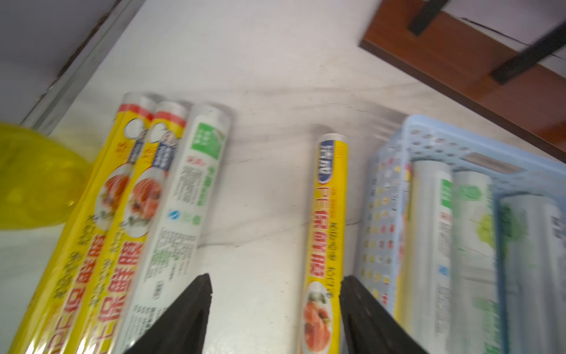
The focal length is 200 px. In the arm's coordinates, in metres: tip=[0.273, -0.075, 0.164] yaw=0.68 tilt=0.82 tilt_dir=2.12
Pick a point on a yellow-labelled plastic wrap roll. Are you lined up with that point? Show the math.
Yellow-labelled plastic wrap roll: pixel (319, 327)
Spot straight below the gripper: (262, 264)
Gap right in the picture ≈ 0.057 m
Gap up in the picture ≈ -0.054 m
Picture right, in the arm's axes = (cos(yaw), sin(yaw)) = (cos(0.68), sin(0.68)) = (0.778, 0.629)
Picture up, in the arm's axes = (-sin(yaw), cos(yaw)) = (-0.629, 0.778)
Move = gap right × picture right + gap up × picture up = 0.057 × (0.778, 0.629) + (-0.054) × (-0.629, 0.778) = (0.078, -0.006) m
Goal = tip + move = (0.273, -0.075) + (0.078, -0.006) = (0.351, -0.081) m
Length of the move = √(0.078² + (-0.006)²) = 0.078 m
Lined up (within 0.02 m)? 0.078 ≥ 0.02, so no
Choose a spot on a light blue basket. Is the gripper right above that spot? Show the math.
Light blue basket: pixel (425, 139)
Spot straight below the gripper: (262, 264)
Gap right in the picture ≈ 0.176 m
Gap up in the picture ≈ 0.124 m
Picture right, in the arm's axes = (cos(yaw), sin(yaw)) = (cos(0.68), sin(0.68)) = (0.778, 0.629)
Picture up, in the arm's axes = (-sin(yaw), cos(yaw)) = (-0.629, 0.778)
Move = gap right × picture right + gap up × picture up = 0.176 × (0.778, 0.629) + 0.124 × (-0.629, 0.778) = (0.059, 0.207) m
Goal = tip + move = (0.273, -0.075) + (0.059, 0.207) = (0.332, 0.132) m
Length of the move = √(0.059² + 0.207²) = 0.215 m
Lined up (within 0.02 m)? 0.215 ≥ 0.02, so no
